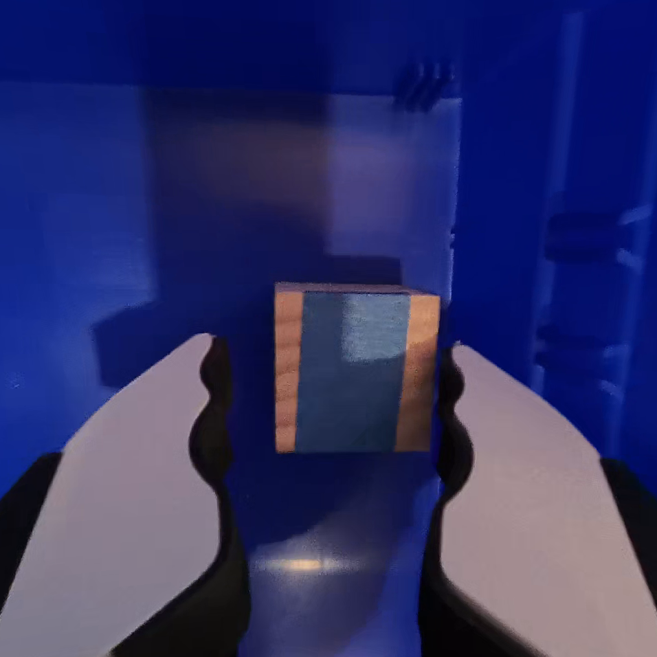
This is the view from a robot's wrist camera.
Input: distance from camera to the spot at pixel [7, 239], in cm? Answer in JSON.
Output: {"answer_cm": 15.7}
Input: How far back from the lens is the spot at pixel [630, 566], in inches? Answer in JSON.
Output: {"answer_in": 2.7}
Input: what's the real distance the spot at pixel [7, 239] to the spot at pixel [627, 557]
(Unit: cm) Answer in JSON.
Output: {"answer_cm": 16.4}
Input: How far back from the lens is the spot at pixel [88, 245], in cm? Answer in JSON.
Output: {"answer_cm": 16.0}
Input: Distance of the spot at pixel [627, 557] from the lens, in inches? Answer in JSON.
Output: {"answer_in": 2.8}
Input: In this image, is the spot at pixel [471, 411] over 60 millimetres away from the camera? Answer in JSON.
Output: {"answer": true}
